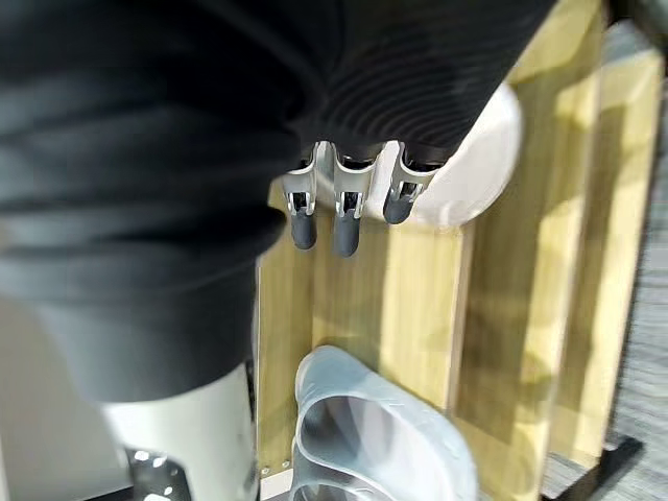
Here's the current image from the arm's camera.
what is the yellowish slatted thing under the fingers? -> It's a light wooden rack or frame made of slats.
How far is the point at (474, 172) beyond the spot at pixel (433, 38) as seen from the camera? Tell me briefly. -> Estimated 13.3 cm.
Between the spot at pixel (433, 38) and the point at (474, 172), what's the distance? Answer in a sentence. -> I'd say 15.1 cm.
Estimate the camera's range to the spot at pixel (438, 157). Answer in a sentence. -> I'd say 10.3 cm.
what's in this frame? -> A black-covered robot arm with dark-tipped fingers reaches over a light wooden slatted structure, with a rounded white item by the fingers and a pale blue-grey item with openings below.
Is the wooden shoe rack at (418, 313) more than 50 cm from where the picture was taken? -> no
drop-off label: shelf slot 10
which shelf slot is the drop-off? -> Slot 10
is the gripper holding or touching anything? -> Looks like a rounded white item, contact unclear
